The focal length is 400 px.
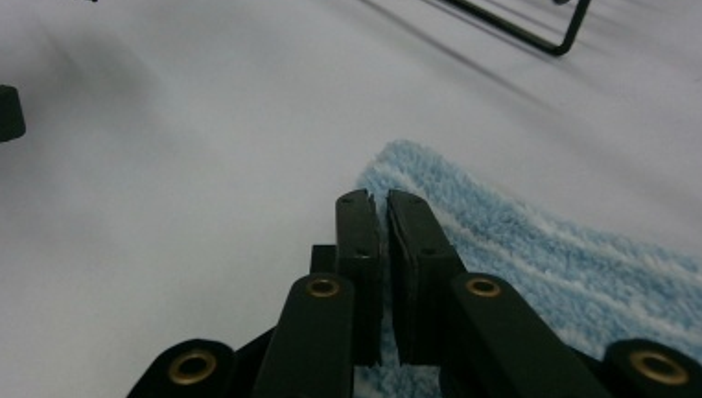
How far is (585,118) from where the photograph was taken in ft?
0.52

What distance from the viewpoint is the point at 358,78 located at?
0.607 feet

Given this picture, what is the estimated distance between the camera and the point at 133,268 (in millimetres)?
151

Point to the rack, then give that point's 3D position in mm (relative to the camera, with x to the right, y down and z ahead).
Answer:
(503,28), at (71, -79, 186)

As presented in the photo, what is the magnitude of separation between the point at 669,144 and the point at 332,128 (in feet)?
0.41

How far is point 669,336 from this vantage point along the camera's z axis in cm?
9.2

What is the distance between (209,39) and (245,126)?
7.2 centimetres

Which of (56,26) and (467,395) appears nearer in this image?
(467,395)

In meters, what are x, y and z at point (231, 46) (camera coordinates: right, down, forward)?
(-0.064, -0.081, 0.210)

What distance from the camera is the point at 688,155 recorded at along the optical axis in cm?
14.3

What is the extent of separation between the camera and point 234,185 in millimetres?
164

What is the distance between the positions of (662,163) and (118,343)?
0.20 meters

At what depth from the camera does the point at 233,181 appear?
0.17 metres

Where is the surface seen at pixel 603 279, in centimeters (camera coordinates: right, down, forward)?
(6.2, 2.0, 9.9)

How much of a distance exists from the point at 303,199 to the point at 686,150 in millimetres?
140

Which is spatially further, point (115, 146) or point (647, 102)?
point (115, 146)

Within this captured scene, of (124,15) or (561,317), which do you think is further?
(124,15)

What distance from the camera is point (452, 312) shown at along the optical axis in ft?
0.23
